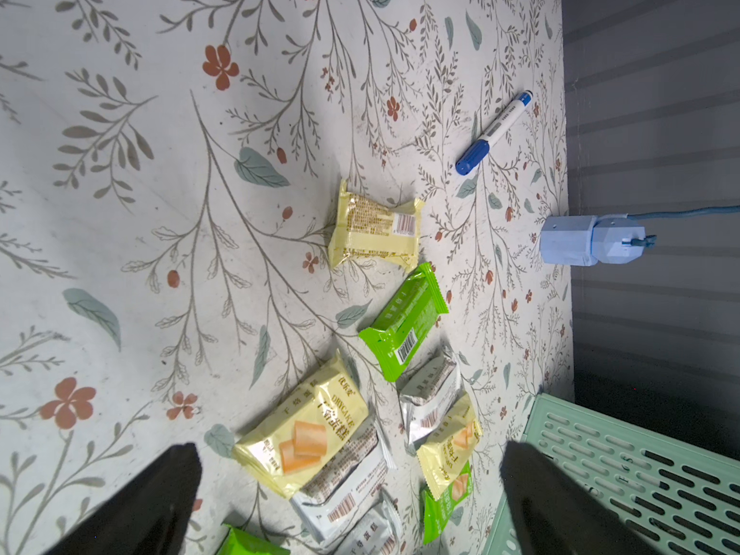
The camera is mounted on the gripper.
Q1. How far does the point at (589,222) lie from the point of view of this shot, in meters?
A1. 0.416 m

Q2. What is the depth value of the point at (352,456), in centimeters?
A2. 23.1 cm

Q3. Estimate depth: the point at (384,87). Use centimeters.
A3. 23.8 cm

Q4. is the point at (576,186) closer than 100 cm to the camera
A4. yep

